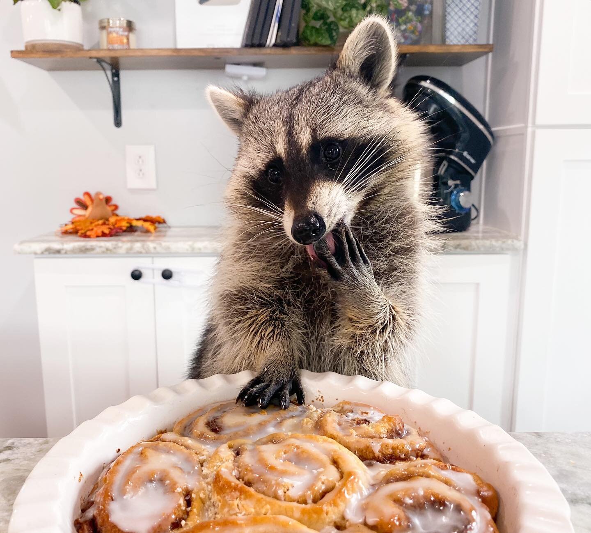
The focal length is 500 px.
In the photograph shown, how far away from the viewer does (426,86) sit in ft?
6.38

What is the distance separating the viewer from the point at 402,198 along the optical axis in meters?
1.17

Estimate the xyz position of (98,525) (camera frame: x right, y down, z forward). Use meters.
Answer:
(-0.23, 0.31, 0.59)

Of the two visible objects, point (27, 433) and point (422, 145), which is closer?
point (422, 145)

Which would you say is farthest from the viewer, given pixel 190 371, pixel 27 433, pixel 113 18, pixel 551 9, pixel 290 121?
pixel 27 433

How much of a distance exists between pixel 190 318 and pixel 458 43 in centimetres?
168

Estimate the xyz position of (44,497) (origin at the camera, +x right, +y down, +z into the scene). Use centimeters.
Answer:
(-29, 26, 57)

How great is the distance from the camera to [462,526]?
557 mm

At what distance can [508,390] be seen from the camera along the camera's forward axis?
2.16 metres

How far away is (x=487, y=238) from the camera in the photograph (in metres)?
2.02

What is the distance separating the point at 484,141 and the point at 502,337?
0.83 meters

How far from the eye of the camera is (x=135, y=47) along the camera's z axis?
90.8 inches

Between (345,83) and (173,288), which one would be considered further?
(173,288)

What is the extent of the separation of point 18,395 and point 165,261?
1391mm

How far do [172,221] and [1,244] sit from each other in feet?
2.94

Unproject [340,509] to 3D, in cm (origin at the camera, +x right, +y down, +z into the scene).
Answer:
(5, 27, 56)

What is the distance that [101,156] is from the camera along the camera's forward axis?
252 centimetres

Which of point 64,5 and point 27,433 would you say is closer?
point 64,5

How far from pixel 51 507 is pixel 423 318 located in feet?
3.09

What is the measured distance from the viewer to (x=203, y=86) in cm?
247

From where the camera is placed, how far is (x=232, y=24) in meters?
2.19

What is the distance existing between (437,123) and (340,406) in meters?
1.52

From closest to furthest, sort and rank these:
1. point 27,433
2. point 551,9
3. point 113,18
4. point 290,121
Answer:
point 290,121 → point 551,9 → point 113,18 → point 27,433
